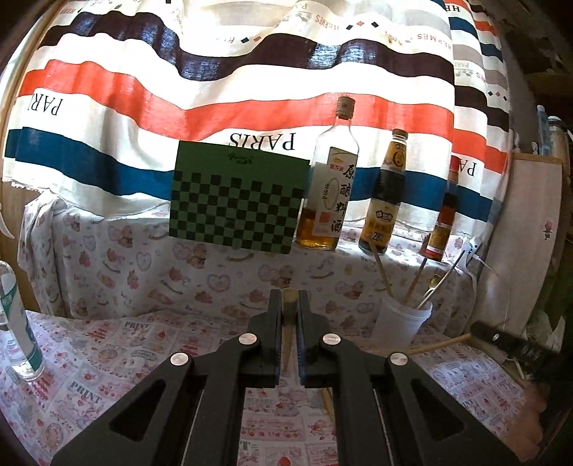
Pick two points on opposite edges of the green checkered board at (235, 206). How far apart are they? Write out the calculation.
Actual span ≈ 13.1 cm
Edges: (228, 246), (246, 147)
Span in the image = sqrt((246 - 228)^2 + (246 - 147)^2) = 101 px
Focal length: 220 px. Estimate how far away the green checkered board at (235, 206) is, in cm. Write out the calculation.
Distance = focal length * actual span / span in the image = 220 * 13.1 / 101 = 28.5 cm
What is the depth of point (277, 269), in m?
0.33
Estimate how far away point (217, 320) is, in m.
0.34
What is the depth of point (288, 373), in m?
0.26
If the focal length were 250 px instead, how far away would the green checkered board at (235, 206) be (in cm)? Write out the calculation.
Distance = focal length * actual span / span in the image = 250 * 13.1 / 101 = 32.4 cm
